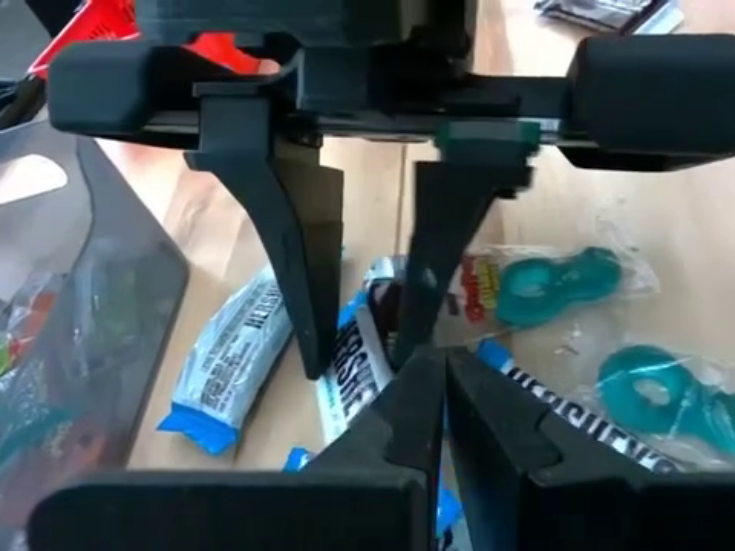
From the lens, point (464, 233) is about 5 inches away.
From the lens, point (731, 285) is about 6 inches away.
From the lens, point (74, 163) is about 9 inches away.
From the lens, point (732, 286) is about 6 inches away.
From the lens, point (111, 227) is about 8 inches away.
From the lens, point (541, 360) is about 6 inches away.
